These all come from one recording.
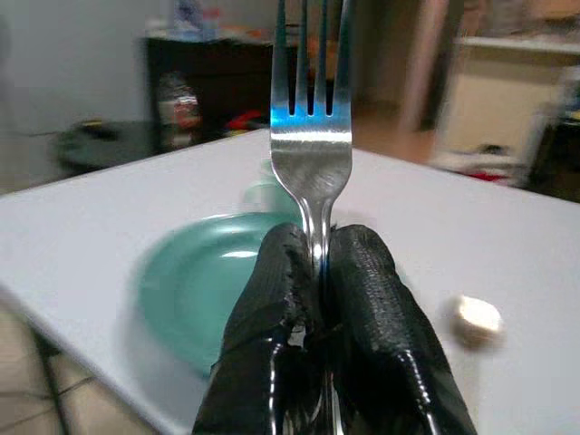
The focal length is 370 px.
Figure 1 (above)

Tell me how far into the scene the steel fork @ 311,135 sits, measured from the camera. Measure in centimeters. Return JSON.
{"answer_cm": 11.6}

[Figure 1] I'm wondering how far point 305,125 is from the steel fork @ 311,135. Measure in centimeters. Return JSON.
{"answer_cm": 0.4}

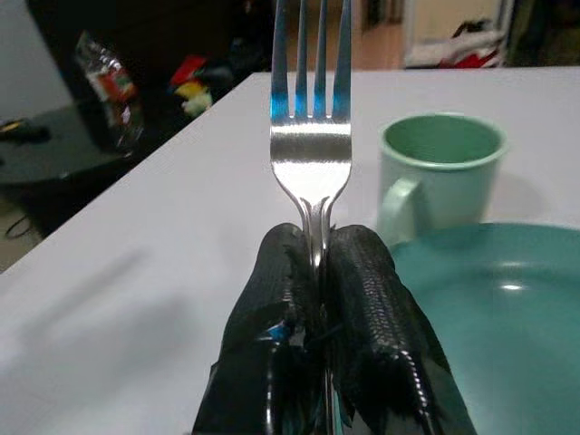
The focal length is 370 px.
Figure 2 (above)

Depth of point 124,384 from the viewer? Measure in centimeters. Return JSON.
{"answer_cm": 21.2}

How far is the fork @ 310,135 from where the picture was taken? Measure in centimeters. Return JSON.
{"answer_cm": 11.5}

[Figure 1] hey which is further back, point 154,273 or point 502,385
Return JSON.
{"answer": "point 154,273"}

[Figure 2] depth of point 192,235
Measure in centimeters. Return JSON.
{"answer_cm": 31.3}

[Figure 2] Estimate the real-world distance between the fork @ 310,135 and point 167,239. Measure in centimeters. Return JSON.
{"answer_cm": 23.2}

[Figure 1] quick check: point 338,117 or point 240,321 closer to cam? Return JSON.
{"answer": "point 240,321"}

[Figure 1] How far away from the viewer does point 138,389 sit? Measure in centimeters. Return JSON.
{"answer_cm": 23.9}

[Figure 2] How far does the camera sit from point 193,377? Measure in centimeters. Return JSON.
{"answer_cm": 20.9}

